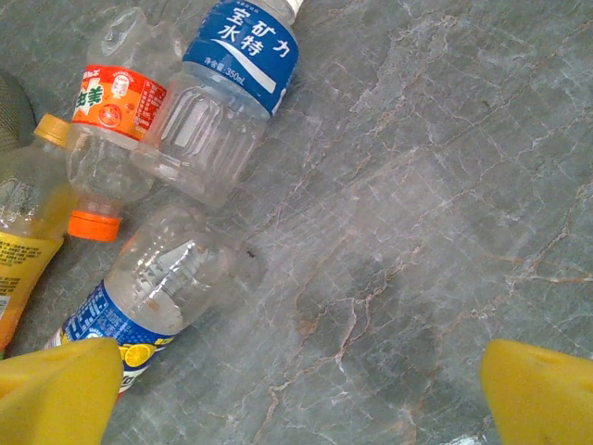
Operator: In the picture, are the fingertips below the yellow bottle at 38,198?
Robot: yes
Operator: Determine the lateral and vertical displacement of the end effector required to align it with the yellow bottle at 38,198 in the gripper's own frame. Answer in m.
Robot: 0.180 left, 0.022 down
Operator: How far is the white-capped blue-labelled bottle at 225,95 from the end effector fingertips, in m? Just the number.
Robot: 0.169
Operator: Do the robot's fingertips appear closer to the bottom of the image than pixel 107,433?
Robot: no
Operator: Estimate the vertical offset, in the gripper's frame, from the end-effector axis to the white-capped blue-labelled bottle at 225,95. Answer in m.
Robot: 0.045 up
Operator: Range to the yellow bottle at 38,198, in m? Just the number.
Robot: 0.245
